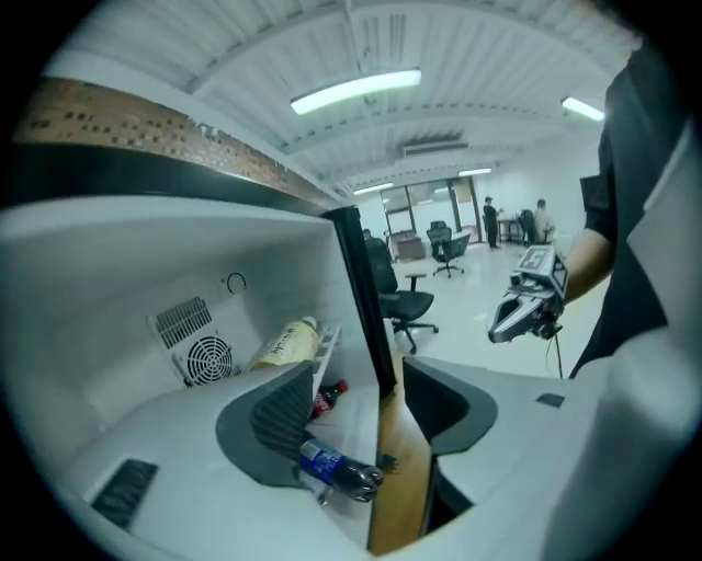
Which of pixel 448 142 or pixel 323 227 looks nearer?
pixel 323 227

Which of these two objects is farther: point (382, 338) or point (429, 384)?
point (382, 338)

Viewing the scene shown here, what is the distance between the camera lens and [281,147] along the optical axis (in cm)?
217.8

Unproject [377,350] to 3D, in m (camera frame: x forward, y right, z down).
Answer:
(0.393, 0.062, 0.178)

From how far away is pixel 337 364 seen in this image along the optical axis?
0.39 meters

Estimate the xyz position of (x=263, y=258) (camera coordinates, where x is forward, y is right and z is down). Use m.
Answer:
(0.329, -0.192, -0.046)

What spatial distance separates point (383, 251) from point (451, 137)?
11.506 feet

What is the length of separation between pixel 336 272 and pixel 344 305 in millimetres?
73

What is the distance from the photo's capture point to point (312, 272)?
329 millimetres

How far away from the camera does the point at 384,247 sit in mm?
1748

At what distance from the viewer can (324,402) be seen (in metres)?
0.33

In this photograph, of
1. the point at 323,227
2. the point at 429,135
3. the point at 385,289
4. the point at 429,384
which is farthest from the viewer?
the point at 429,135

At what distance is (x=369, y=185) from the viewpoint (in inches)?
164.89

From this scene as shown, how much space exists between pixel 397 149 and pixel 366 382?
13.967 ft

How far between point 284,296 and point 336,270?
0.433ft

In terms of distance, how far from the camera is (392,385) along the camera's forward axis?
16.85 inches

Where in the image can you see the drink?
(342, 474)

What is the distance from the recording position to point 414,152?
3.03 meters
